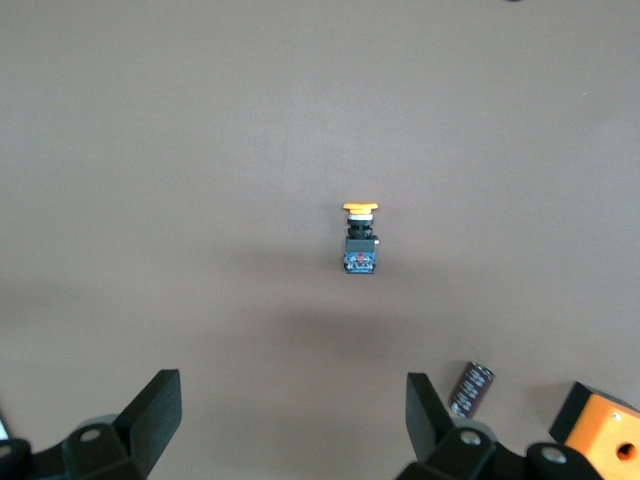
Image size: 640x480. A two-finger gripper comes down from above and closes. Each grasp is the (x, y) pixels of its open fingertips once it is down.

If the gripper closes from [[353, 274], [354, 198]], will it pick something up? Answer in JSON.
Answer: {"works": true}

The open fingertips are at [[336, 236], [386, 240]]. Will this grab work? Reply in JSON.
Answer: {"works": true}

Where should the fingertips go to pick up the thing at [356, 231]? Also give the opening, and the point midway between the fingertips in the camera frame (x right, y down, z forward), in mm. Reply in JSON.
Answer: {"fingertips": [[336, 237], [385, 237]], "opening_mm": 57, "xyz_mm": [45, -5, 450]}

